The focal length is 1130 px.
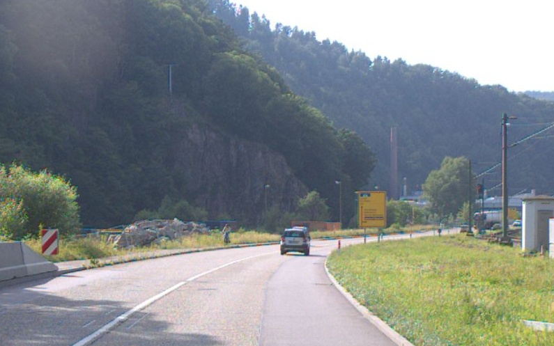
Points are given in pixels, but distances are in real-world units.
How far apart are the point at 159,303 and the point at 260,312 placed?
3.08 meters

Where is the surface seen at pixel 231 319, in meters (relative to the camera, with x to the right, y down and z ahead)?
(-0.79, 2.39, 19.15)

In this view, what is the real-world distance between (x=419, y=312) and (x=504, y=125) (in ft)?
169

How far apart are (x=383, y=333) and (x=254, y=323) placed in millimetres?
2394

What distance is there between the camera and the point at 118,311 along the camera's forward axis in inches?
803

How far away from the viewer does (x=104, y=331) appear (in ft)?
54.6

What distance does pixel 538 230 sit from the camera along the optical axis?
5334 cm

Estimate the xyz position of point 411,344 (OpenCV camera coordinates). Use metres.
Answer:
(1.74, 2.13, 14.55)

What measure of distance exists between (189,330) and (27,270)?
46.4 feet

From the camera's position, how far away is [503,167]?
2666 inches

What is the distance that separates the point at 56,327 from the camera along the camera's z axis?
17.0 m

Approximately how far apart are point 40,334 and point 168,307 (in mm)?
6117

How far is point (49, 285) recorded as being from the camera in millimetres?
28197

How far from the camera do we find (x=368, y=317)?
796 inches

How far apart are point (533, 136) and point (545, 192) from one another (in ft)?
46.7

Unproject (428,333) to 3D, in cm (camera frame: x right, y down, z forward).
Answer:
(208, 210, 1538)

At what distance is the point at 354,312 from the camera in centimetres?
2120

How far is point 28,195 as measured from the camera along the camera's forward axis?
169 feet
